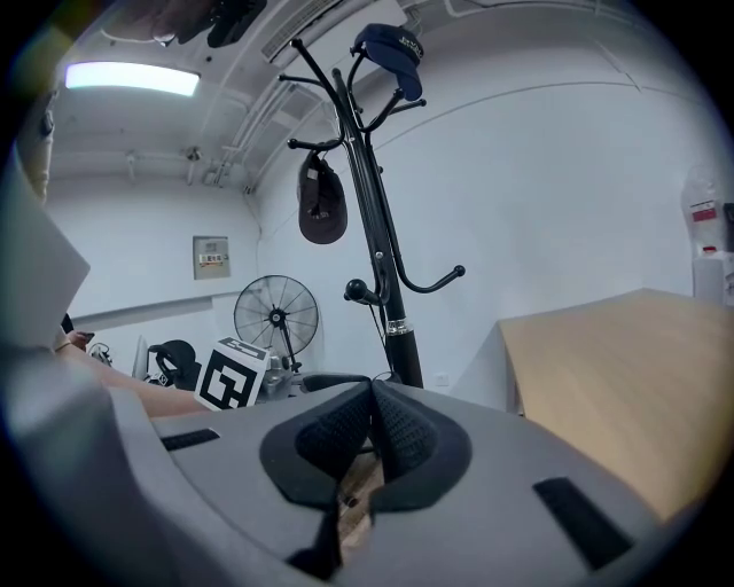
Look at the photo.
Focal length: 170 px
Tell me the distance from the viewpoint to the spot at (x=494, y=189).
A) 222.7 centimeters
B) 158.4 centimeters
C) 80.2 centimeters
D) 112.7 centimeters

C) 80.2 centimeters

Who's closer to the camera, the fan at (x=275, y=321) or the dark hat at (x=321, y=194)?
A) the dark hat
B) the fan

A) the dark hat

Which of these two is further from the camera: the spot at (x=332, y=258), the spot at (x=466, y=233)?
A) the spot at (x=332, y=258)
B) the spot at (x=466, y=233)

A) the spot at (x=332, y=258)

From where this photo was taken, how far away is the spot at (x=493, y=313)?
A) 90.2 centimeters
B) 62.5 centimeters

A) 90.2 centimeters

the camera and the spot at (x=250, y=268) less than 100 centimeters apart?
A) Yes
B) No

B) No

